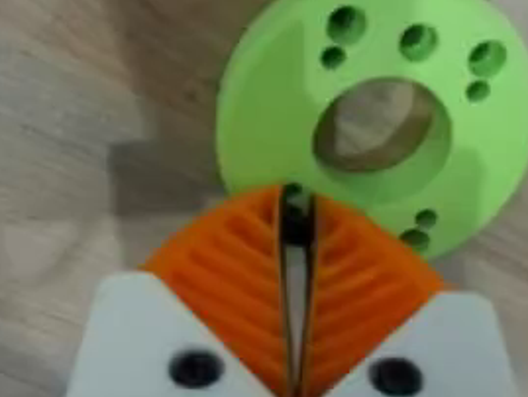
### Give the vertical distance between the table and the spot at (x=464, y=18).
approximately 0.7 inches

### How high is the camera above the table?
approximately 7.9 inches

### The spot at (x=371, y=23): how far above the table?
approximately 0.7 inches

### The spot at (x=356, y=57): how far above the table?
approximately 0.7 inches

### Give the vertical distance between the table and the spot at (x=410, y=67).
approximately 0.7 inches

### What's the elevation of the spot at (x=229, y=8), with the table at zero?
approximately 0.0 inches

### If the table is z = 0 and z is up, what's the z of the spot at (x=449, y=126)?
approximately 0.6 inches

